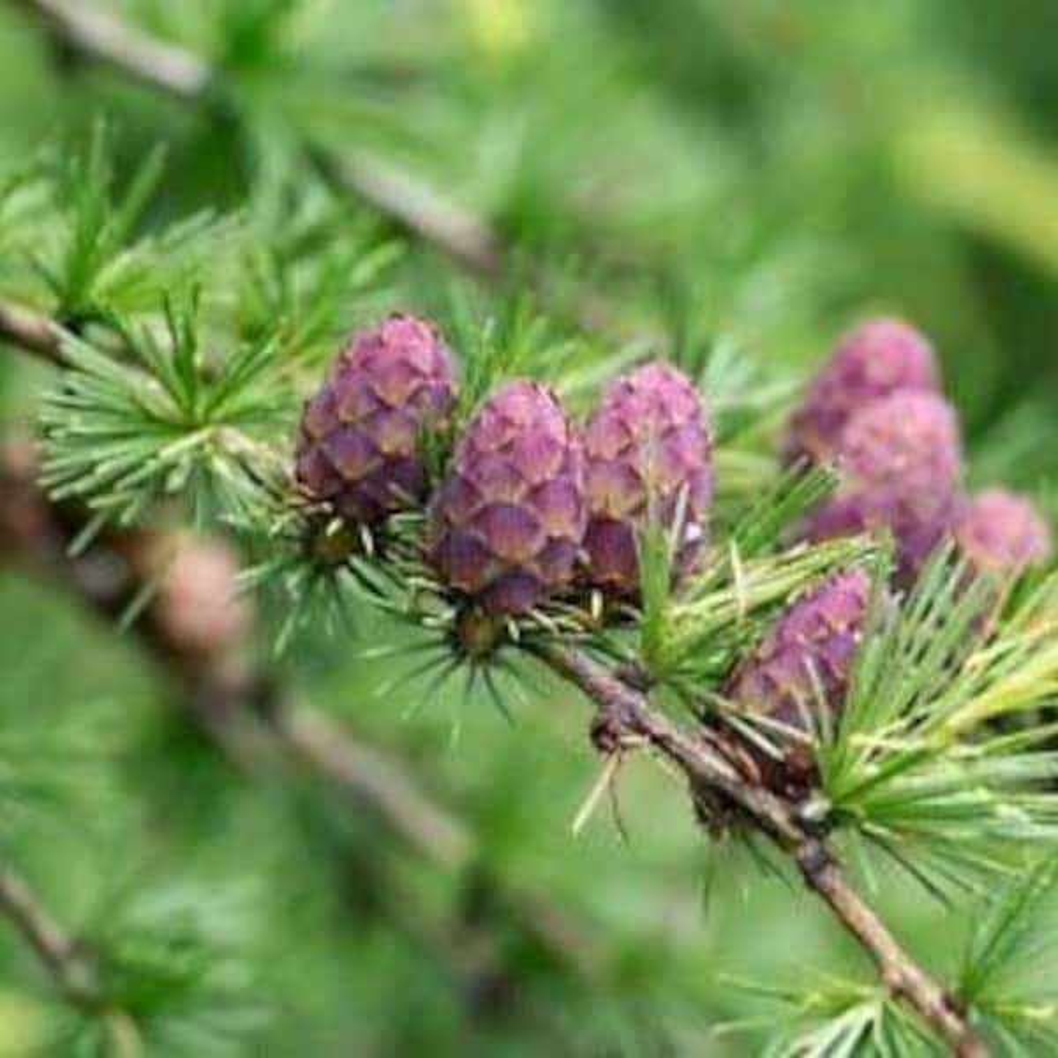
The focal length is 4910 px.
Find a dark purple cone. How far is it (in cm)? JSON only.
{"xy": [512, 503], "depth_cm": 50.1}
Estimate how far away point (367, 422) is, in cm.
51.3
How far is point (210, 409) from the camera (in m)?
0.537
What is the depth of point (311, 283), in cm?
58.8
